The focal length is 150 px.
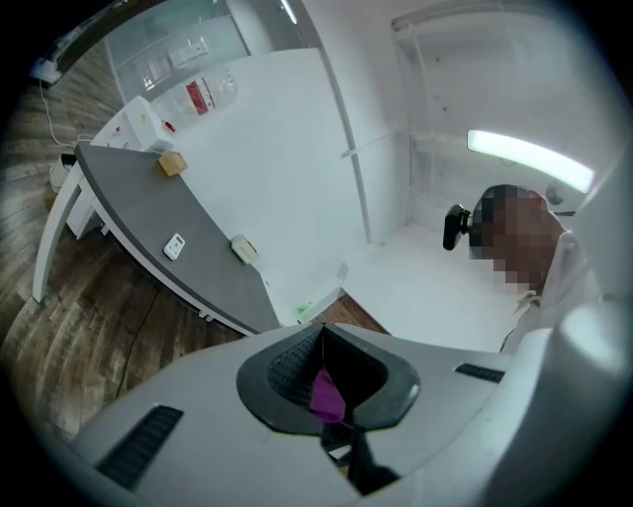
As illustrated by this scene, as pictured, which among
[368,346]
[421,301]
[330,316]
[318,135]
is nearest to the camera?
[368,346]

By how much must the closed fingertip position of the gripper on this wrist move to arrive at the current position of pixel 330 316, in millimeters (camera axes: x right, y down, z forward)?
(154, 823, 1810)

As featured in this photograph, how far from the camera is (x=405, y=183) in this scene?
1.855m

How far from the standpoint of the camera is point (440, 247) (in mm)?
1870

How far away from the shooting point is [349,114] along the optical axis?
1051mm

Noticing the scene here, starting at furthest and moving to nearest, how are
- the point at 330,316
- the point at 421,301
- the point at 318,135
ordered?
1. the point at 330,316
2. the point at 421,301
3. the point at 318,135

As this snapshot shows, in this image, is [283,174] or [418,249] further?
[418,249]

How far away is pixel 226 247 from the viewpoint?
0.935 m

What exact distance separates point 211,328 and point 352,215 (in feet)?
6.348

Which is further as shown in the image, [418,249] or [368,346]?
[418,249]

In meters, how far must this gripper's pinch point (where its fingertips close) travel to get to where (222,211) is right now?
1.177

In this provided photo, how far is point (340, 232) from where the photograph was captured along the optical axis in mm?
1701

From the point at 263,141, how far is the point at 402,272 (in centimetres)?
209.1

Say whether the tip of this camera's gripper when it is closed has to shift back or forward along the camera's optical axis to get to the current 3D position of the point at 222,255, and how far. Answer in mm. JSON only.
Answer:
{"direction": "forward", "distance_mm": 657}

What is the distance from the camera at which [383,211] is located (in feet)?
6.132

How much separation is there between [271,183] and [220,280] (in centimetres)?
82.3

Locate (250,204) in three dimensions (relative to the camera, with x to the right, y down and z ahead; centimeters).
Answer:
(-52.4, -36.3, 106.3)

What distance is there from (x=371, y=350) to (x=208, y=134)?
124.4cm

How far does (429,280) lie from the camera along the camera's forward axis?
5.409ft

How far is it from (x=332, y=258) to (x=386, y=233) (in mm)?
957

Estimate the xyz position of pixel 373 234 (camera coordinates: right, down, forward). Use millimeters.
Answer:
(747, -240, 1971)

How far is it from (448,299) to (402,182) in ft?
5.372

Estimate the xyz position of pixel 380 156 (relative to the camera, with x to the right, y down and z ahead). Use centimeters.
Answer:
(68.7, -106.1, 144.0)

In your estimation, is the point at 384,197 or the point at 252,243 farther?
the point at 384,197

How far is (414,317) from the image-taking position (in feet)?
4.789

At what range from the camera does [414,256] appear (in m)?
1.929

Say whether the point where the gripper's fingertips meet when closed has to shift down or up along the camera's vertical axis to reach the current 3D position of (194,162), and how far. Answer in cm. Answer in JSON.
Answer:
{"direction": "up", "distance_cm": 63.0}
